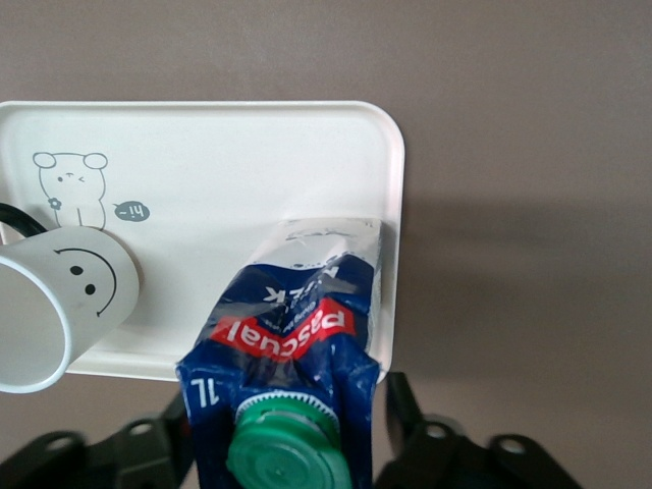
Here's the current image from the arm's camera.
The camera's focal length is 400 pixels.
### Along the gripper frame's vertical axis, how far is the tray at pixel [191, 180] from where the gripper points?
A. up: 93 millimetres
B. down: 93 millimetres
A.

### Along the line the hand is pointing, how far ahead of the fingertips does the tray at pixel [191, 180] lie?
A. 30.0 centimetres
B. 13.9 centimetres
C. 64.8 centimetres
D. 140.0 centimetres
B.

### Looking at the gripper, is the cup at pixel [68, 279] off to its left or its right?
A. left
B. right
A.

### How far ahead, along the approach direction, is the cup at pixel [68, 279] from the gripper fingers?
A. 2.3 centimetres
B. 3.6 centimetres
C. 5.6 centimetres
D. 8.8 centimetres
D.

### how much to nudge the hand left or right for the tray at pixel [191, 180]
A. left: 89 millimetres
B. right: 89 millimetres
A.

